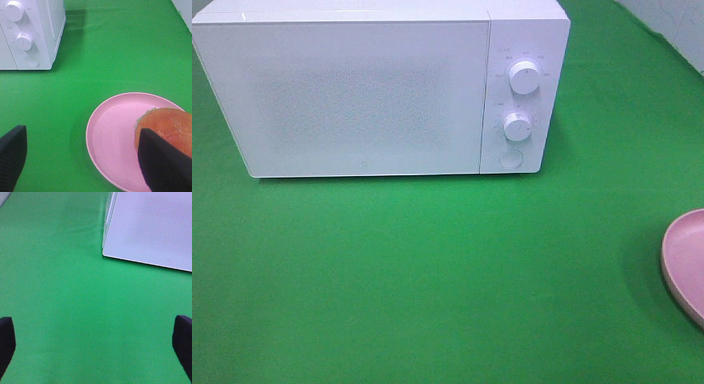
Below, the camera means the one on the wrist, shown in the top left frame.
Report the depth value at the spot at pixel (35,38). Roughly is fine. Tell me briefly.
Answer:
I'd say 46 centimetres.
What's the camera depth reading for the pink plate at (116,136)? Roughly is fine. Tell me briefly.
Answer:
It's roughly 40 centimetres from the lens.
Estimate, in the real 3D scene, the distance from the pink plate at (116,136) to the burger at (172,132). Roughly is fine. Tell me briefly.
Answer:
Around 13 centimetres, point to point.
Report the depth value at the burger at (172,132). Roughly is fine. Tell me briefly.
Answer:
Roughly 29 centimetres.
